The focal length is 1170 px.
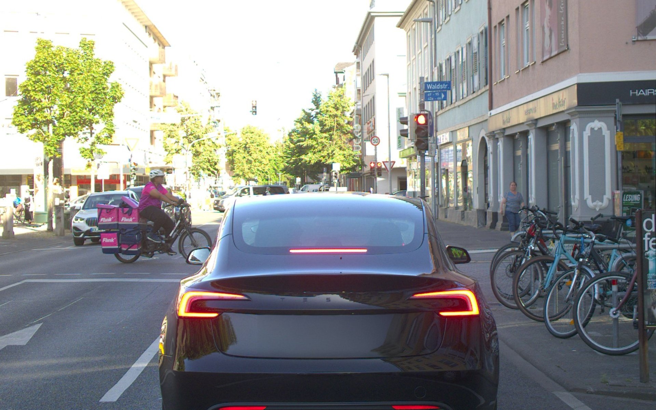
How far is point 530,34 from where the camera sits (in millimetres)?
35017

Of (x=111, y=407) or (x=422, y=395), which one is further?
(x=111, y=407)

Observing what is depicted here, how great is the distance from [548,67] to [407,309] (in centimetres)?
2717

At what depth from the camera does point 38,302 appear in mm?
15658

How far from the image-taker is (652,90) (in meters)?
26.6

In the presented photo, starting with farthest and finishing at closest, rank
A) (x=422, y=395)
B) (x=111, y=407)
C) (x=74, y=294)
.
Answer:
(x=74, y=294)
(x=111, y=407)
(x=422, y=395)

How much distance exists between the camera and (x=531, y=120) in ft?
112

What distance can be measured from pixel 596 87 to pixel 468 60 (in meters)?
21.1

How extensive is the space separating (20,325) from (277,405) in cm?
813

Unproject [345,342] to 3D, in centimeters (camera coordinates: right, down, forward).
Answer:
(10, 69, 572)

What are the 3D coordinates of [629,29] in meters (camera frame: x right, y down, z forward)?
(6.98, -3.93, 26.95)

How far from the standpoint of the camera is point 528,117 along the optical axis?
34.4 metres

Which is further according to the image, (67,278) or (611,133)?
(611,133)

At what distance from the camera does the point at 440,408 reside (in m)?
5.74

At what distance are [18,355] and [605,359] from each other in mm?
5189

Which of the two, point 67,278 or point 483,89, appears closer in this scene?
point 67,278

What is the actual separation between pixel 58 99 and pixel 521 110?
18.1 metres

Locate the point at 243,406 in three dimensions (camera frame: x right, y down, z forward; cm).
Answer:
(-41, 100, 575)

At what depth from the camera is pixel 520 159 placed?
3729cm

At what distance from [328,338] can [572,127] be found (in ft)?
83.0

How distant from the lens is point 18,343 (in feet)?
37.2

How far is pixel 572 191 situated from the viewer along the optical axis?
30.0 m

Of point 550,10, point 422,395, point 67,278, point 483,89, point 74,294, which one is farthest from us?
point 483,89
